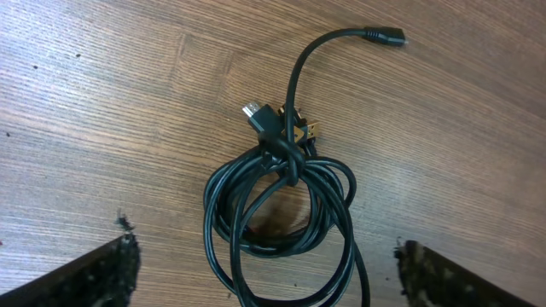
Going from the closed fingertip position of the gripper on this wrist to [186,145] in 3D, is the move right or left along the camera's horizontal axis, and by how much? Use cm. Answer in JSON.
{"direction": "left", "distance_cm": 6.7}

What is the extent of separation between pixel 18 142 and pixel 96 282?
17.7 centimetres

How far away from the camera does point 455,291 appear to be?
6.9 centimetres

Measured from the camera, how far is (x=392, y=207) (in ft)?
0.882

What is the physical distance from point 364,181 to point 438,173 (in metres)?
0.083

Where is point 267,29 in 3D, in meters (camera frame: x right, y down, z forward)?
(-0.005, -0.099, 0.218)

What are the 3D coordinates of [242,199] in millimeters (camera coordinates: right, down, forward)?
(-21, 30, 187)

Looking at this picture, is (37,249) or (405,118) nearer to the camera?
(37,249)

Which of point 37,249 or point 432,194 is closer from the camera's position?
point 37,249

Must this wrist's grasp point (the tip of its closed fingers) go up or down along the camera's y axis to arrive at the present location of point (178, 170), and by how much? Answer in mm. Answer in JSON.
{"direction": "up", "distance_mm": 21}

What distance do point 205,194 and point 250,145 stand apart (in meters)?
0.054

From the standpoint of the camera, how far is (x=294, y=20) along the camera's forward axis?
223 mm

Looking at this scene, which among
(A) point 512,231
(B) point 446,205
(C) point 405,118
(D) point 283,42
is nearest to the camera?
(D) point 283,42

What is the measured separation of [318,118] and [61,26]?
0.198 metres

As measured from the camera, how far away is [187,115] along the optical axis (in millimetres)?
212

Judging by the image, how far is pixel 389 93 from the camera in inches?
9.91

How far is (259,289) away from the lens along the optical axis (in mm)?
246

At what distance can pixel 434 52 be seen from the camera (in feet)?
0.846

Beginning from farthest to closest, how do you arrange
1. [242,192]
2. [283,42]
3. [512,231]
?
[512,231] → [283,42] → [242,192]

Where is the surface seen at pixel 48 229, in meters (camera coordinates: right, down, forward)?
(-0.164, 0.055, 0.199)

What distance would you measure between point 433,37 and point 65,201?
1.110 ft

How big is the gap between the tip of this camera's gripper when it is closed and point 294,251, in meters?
0.137

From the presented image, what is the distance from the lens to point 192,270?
0.229 meters

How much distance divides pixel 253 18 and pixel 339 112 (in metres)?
0.105

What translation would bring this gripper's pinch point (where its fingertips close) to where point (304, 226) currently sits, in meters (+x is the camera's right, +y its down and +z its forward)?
(0.028, 0.031, 0.152)

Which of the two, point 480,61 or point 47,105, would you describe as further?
point 480,61

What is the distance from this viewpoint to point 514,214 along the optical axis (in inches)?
12.21
